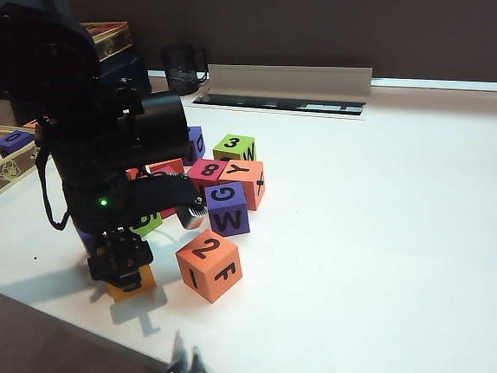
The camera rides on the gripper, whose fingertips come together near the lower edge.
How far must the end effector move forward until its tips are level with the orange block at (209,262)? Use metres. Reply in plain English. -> Looking down the gripper's axis, the fingertips are behind the orange block at (209,262) by 0.263 metres.
